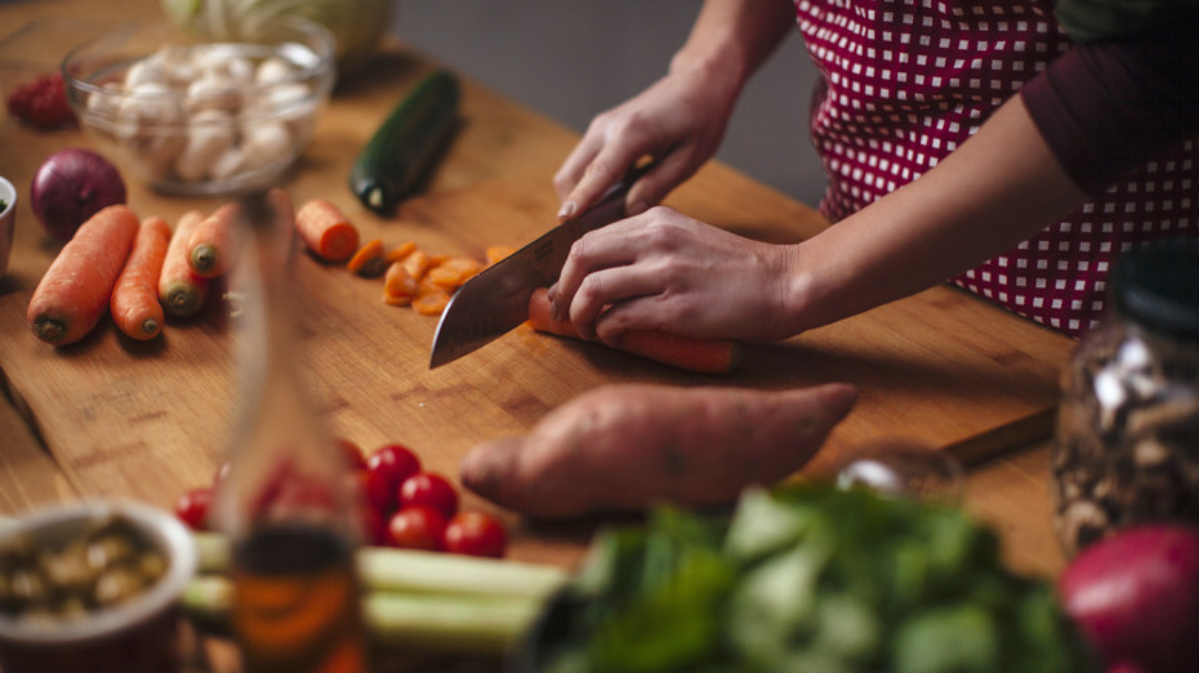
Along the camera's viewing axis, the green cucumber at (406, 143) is 131.5 centimeters out.
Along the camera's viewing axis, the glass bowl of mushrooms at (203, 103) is 129.2 centimeters out.
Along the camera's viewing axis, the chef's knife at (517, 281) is 106.7 centimeters out.
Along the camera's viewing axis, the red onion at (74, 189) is 120.4 centimeters out.
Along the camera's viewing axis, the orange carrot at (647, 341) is 104.0 centimeters out.
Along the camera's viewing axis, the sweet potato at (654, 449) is 88.9 centimeters out.
